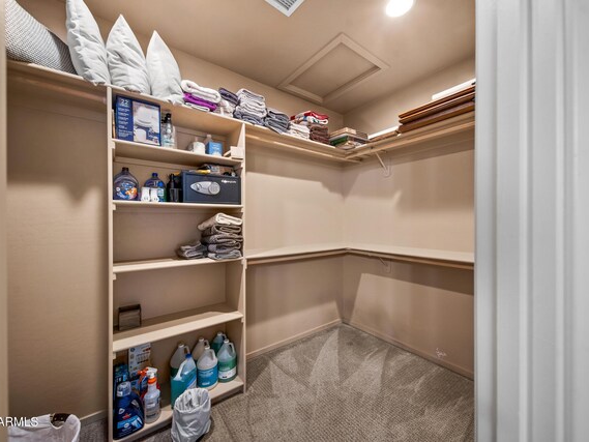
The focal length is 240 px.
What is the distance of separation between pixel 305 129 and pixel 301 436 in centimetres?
215

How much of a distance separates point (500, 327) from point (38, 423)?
73.6 inches

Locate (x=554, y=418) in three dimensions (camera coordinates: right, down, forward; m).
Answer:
(0.34, 0.25, 0.31)

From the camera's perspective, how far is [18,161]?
127 centimetres

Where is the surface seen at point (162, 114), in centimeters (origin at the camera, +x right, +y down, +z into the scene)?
(-82, -66, 148)

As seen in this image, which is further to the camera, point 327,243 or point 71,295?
point 327,243

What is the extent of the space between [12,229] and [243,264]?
123cm

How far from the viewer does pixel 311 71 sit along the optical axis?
79.3 inches

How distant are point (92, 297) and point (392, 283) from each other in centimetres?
232

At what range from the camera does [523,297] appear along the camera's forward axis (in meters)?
0.33

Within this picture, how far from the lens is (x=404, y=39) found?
5.40 ft

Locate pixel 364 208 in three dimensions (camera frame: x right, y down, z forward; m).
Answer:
(0.75, -0.13, 2.54)

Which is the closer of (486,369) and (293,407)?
(486,369)

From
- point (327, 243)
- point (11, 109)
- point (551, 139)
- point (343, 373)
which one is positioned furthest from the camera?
point (327, 243)

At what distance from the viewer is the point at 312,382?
1760mm

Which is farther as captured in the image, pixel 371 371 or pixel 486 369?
pixel 371 371

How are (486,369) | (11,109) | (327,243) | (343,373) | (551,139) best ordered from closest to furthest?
1. (551,139)
2. (486,369)
3. (11,109)
4. (343,373)
5. (327,243)

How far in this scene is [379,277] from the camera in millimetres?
2392

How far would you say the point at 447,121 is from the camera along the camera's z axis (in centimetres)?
162

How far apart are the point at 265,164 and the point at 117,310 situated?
1523 millimetres

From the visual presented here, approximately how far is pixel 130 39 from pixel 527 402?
76.4 inches

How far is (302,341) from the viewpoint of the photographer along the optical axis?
2351 millimetres

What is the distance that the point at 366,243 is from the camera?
250 cm
